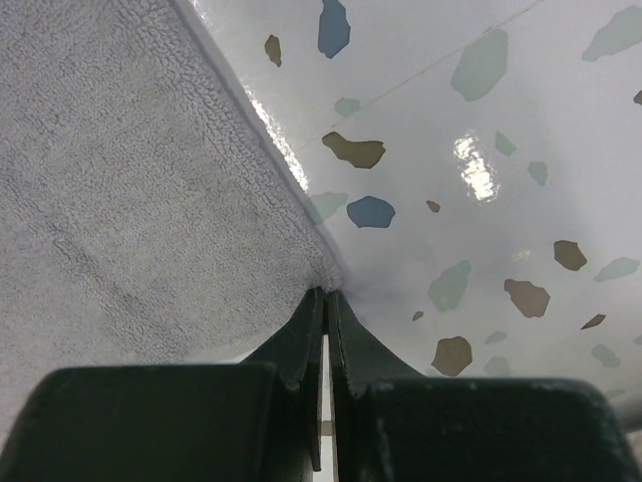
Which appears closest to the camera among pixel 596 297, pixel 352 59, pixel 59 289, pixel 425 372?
pixel 425 372

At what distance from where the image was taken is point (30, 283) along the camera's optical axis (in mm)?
165

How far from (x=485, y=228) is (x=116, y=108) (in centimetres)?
12.5

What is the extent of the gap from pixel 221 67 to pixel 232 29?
1.1 centimetres

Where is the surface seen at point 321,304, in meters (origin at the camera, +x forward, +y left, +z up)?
(0.122, 0.002, -0.018)

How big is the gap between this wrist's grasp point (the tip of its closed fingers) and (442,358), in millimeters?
55

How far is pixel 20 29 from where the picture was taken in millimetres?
117

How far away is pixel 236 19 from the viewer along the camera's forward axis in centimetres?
10.9

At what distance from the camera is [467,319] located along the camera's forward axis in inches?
5.80

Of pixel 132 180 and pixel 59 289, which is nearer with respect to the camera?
pixel 132 180

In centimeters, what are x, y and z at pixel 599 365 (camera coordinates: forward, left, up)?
(14.9, -10.4, -4.5)

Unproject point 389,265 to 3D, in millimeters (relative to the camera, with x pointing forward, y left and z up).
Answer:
(141, -22, -7)

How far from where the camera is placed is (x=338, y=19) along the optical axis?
0.106 m

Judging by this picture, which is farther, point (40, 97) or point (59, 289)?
point (59, 289)

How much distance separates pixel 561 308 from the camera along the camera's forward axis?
0.459 feet

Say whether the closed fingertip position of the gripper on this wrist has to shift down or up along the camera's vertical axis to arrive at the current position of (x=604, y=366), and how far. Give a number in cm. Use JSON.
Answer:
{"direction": "down", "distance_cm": 2.8}

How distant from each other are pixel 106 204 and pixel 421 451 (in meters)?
0.145

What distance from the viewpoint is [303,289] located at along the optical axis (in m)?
0.148

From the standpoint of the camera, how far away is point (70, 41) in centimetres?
11.6

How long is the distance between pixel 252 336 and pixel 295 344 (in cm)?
7.9

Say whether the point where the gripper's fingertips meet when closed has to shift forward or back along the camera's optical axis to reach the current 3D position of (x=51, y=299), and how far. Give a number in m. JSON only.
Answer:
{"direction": "forward", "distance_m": 0.018}

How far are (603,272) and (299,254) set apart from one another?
0.340ft

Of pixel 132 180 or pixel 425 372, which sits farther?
pixel 132 180

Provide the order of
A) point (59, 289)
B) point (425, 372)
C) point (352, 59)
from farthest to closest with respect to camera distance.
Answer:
point (59, 289)
point (352, 59)
point (425, 372)

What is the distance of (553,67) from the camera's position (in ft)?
0.344

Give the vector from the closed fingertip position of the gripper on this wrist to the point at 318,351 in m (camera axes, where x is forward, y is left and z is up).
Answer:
(-0.065, 0.001, -0.005)

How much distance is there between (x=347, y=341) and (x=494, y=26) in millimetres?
89
